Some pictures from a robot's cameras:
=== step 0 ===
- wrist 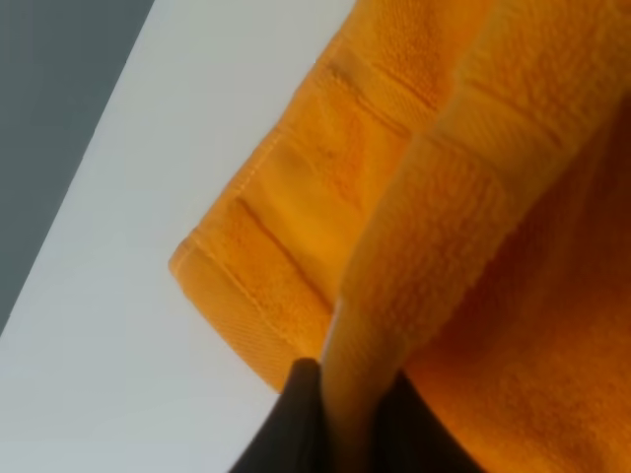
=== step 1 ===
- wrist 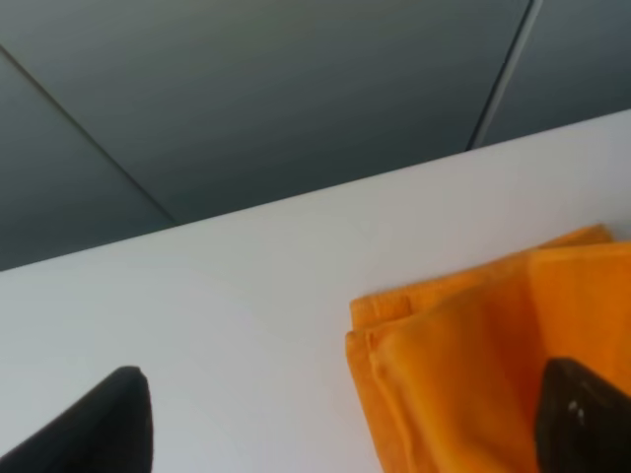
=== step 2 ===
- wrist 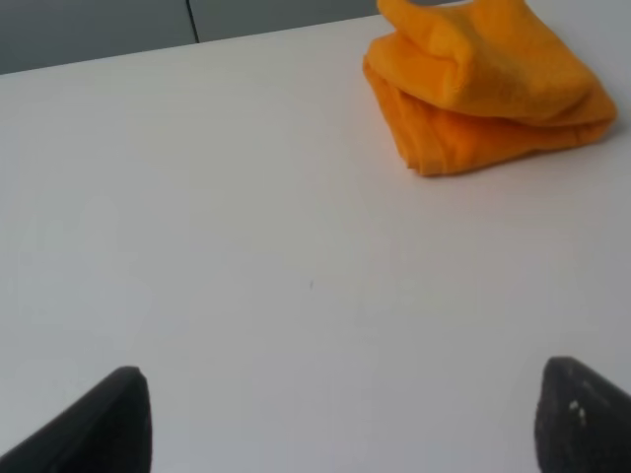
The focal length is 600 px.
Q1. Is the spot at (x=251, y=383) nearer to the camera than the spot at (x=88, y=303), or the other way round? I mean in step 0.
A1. spot at (x=251, y=383)

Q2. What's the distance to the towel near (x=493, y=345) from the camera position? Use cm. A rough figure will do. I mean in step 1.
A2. 32

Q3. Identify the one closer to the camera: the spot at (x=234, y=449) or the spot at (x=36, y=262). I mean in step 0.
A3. spot at (x=234, y=449)

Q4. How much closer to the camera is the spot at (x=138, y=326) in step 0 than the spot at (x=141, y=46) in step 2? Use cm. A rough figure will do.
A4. 57

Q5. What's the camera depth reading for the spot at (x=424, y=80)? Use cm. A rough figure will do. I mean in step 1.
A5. 57

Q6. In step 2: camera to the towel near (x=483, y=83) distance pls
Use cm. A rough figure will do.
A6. 45

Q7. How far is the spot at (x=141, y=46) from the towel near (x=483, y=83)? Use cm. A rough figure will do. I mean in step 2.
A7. 50

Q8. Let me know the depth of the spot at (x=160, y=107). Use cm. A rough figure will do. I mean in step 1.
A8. 51

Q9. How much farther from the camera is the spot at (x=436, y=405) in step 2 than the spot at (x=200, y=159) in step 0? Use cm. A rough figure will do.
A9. 16

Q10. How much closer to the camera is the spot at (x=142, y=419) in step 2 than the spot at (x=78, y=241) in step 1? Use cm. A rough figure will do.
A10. 60

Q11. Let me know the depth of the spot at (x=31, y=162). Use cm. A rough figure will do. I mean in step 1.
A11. 53

